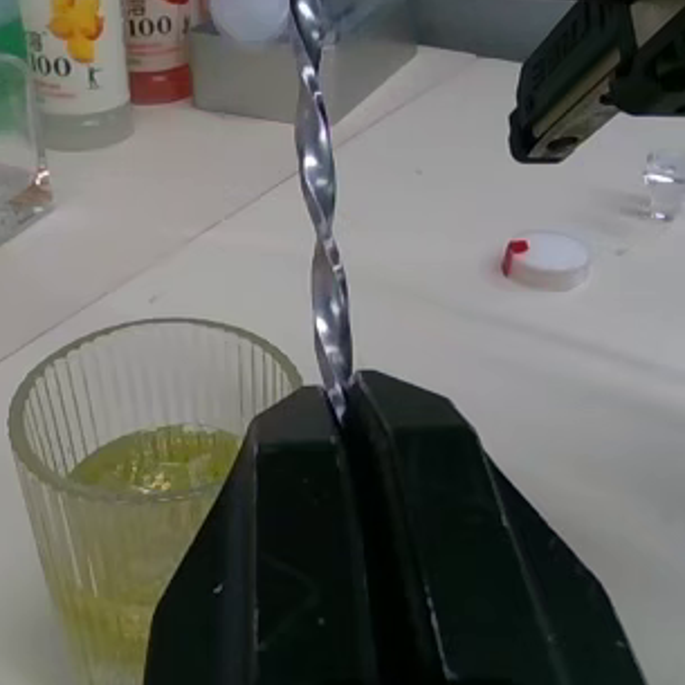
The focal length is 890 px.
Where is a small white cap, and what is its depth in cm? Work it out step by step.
Location: (542, 259)
Edges: (501, 261), (589, 261)
Size in pixels = 589 - 501 = 88 px
Real size ≈ 3.9 cm
Distance = focal length · real size / size in pixels = 890 · 3.9 / 88 = 39.4 cm
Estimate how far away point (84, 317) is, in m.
0.398
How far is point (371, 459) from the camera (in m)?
0.076
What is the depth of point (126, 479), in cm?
23.5
